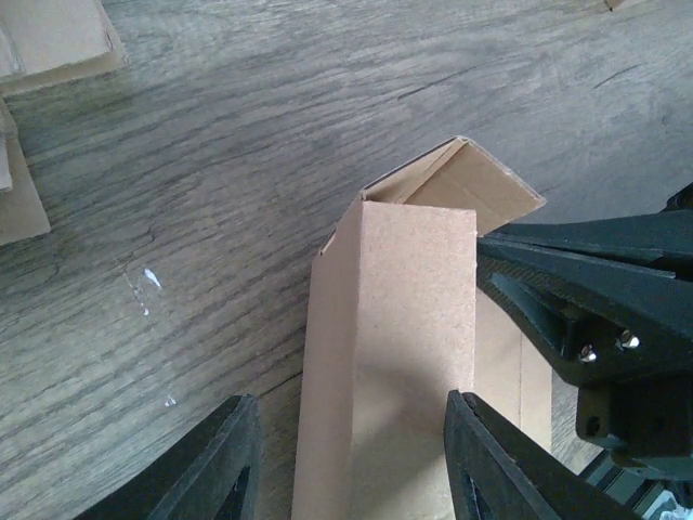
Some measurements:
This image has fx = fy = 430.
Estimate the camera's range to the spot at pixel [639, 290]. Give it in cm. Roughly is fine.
13 centimetres

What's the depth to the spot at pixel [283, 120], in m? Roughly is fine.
0.25 metres

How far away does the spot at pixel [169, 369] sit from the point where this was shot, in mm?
216 millimetres

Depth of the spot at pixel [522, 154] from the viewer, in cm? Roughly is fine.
32 centimetres

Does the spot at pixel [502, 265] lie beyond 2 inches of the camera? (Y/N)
Y

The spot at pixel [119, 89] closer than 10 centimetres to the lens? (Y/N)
N

